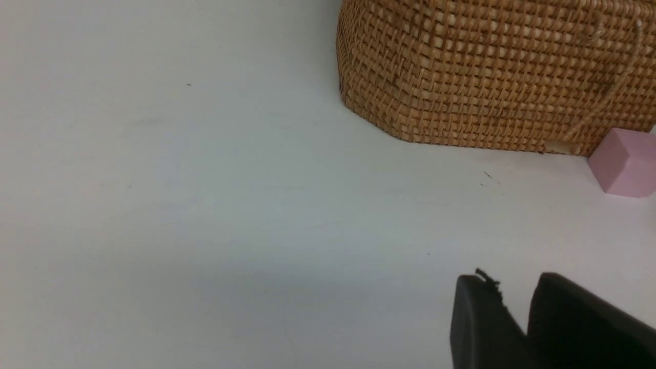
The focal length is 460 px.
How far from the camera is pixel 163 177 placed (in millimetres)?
270

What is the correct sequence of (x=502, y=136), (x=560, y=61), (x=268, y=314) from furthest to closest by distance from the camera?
(x=502, y=136)
(x=560, y=61)
(x=268, y=314)

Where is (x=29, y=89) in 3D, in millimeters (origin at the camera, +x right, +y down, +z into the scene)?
(-196, -66, 302)

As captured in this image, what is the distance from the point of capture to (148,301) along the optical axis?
216 mm

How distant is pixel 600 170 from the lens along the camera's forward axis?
342 millimetres

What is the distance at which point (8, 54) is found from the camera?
0.32 m

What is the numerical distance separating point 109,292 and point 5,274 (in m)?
0.05

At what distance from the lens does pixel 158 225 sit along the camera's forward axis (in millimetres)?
246

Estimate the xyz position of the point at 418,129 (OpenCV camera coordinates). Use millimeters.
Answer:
(62, -43, 326)

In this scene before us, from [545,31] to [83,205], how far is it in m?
0.28

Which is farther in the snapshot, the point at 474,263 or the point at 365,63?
the point at 365,63

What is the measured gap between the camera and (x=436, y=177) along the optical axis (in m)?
0.31

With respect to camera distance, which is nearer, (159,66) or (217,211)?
(217,211)

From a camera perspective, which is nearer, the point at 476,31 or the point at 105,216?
the point at 105,216

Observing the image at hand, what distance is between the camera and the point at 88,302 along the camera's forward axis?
210 mm

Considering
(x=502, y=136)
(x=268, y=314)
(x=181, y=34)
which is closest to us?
(x=268, y=314)

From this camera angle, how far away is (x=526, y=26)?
0.911 feet

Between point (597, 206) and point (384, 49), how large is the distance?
184 millimetres

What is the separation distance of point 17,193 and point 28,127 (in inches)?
2.15

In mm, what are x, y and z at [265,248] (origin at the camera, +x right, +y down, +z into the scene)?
(-35, 31, 248)

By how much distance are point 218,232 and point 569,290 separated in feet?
0.61

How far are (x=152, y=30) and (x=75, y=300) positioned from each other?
24.7 centimetres

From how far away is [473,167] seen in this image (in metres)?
0.33
